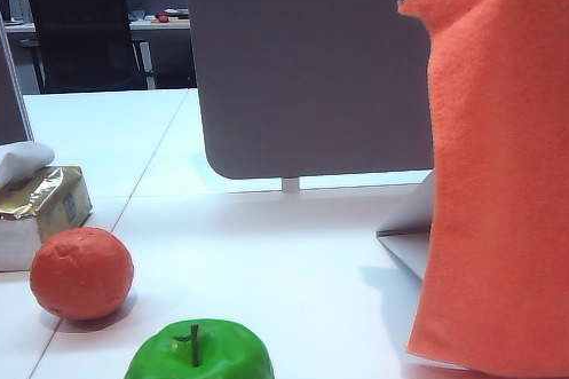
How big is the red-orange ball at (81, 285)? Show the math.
Real span ~ 6.8 cm
Edges: (81, 228), (81, 318)
Span in the image = 318 - 228 = 90 px
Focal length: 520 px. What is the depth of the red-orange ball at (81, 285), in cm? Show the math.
Distance from the camera = focal length * real span / span in the image = 520 * 6.8 / 90 = 39.3 cm
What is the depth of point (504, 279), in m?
0.303
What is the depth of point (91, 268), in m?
0.377
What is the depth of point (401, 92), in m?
0.608
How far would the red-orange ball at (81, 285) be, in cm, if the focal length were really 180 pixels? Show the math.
Distance from the camera = focal length * real span / span in the image = 180 * 6.8 / 90 = 13.6 cm
